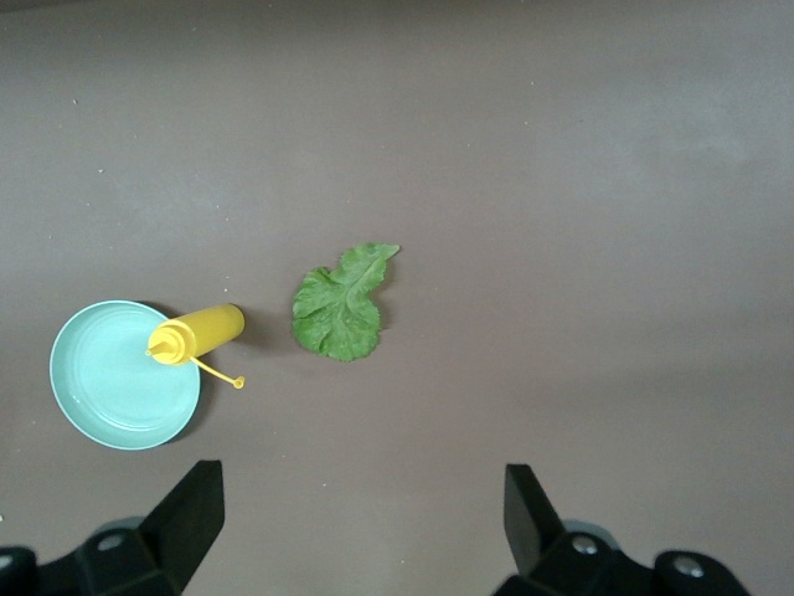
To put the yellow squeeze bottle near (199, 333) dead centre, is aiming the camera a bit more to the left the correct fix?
Yes
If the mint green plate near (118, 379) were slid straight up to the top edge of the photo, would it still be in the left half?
Yes
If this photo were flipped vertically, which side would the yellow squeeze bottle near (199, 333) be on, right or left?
Left
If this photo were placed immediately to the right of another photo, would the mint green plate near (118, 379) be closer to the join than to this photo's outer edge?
Yes
